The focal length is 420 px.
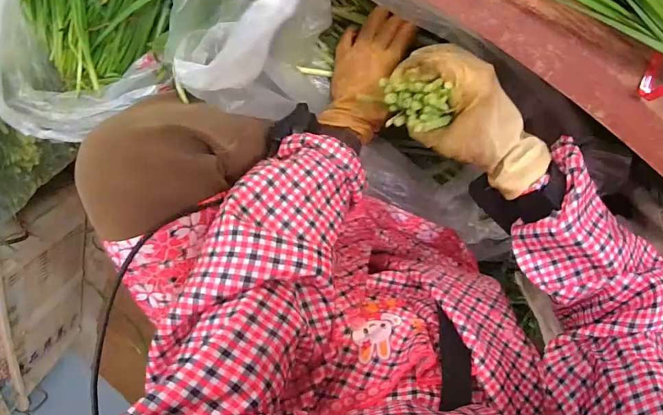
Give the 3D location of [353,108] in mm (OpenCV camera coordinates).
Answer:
(26, -113, 473)

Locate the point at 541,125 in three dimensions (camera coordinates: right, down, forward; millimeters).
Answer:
(245, -90, 442)

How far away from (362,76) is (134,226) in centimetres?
31.0

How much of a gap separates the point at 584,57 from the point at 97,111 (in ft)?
1.75

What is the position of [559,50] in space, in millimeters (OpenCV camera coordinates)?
(196, -128, 303)

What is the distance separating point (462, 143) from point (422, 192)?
257mm

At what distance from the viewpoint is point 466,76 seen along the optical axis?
0.31 meters

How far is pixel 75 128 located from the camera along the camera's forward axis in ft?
1.50

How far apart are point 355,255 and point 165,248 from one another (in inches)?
9.18

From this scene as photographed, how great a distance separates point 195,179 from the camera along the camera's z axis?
35.9cm

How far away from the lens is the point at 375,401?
1.178ft

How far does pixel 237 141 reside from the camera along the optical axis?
0.41m

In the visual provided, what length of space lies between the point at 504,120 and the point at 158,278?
1.068 feet

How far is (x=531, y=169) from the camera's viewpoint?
1.089 feet

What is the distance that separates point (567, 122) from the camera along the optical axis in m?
0.41

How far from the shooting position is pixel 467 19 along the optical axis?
0.31m

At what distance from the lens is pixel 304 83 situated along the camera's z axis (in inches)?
19.61
